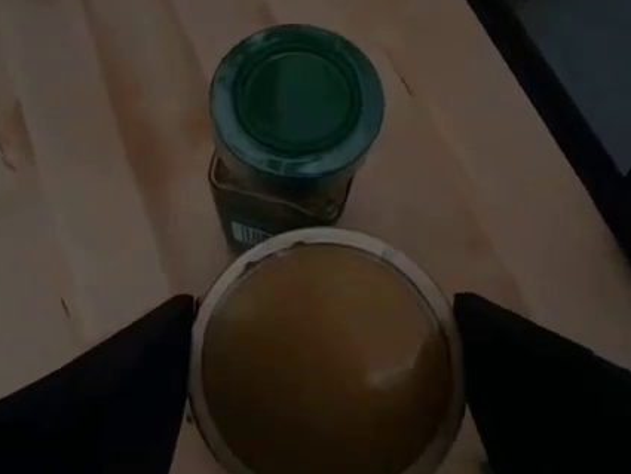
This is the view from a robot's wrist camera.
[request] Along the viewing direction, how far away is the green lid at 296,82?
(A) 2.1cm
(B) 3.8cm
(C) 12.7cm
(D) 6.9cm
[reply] (C) 12.7cm
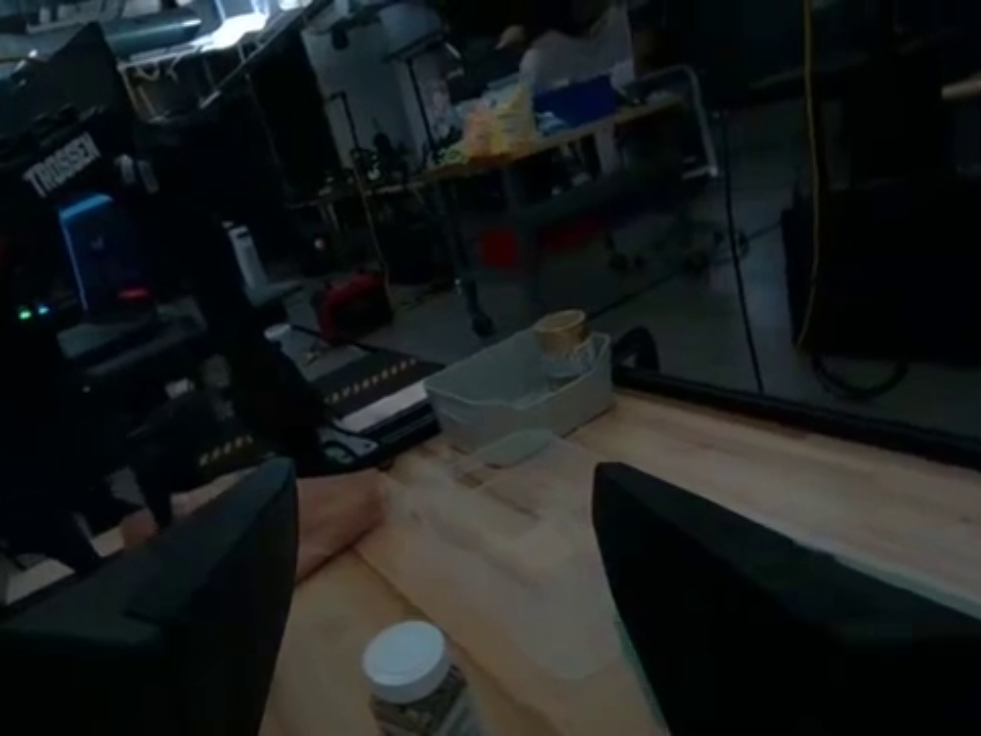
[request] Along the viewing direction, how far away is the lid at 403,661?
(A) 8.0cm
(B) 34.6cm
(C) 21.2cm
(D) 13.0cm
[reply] (B) 34.6cm
